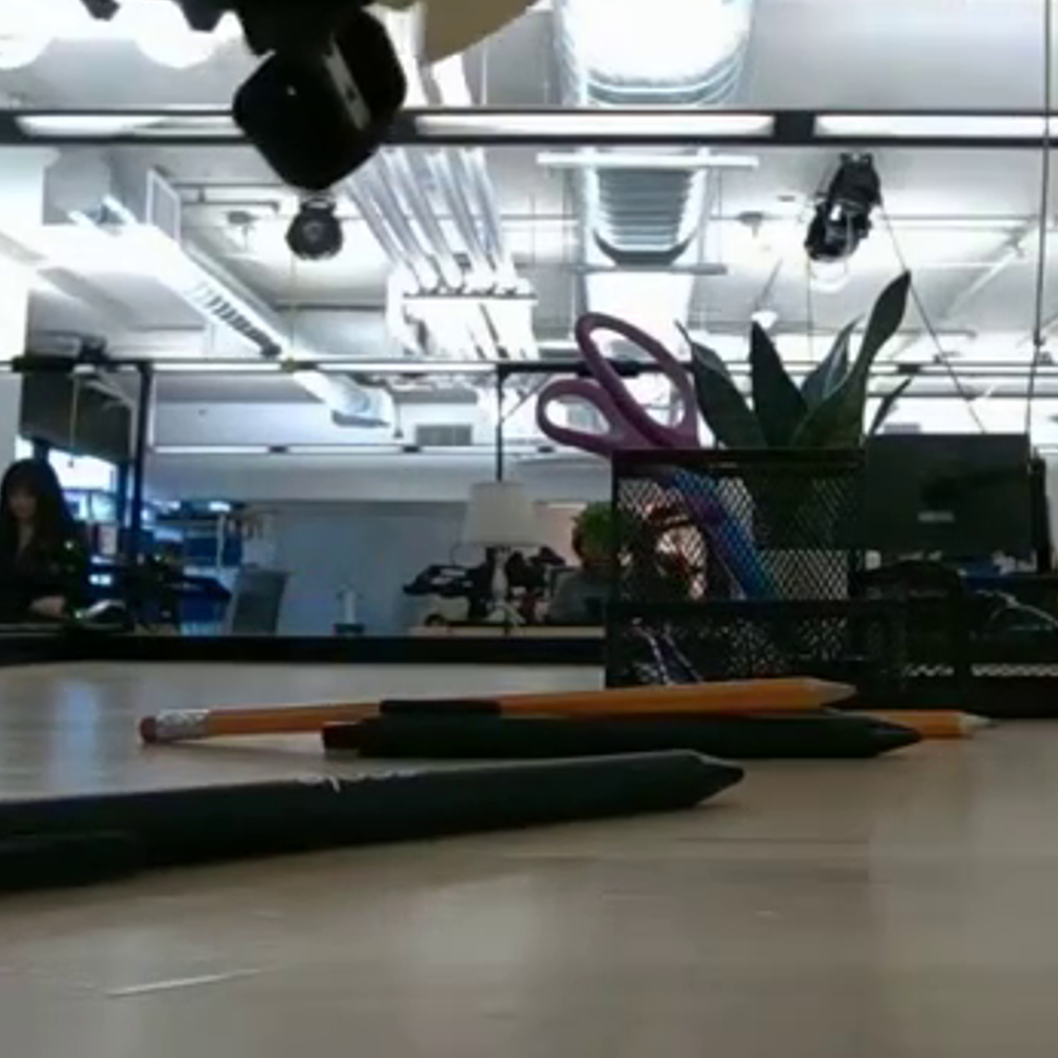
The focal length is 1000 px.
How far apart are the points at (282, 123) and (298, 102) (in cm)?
1.0
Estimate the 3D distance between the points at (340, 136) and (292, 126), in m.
0.032
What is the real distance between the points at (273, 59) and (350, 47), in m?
0.038
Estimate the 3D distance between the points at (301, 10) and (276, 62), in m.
0.055
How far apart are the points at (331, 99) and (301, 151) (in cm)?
2.6
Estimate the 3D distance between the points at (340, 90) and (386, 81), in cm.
3.0
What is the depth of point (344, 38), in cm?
38.3
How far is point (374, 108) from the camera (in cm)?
38.6
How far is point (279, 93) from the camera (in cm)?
35.6
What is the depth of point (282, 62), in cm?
35.9
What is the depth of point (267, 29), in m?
0.329
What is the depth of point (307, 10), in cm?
31.1
